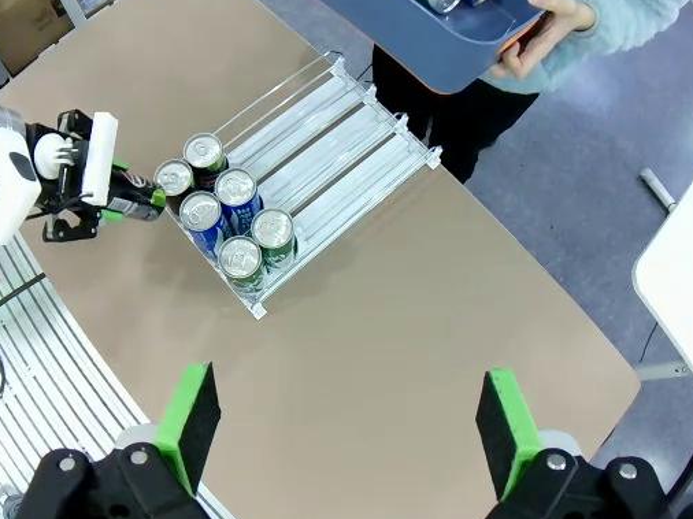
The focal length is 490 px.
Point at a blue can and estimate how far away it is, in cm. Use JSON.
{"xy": [236, 186], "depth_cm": 59.8}
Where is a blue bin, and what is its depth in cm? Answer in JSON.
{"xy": [448, 49], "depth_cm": 49.0}
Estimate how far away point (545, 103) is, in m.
1.90
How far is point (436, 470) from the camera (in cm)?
64.5
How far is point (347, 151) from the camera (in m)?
0.77
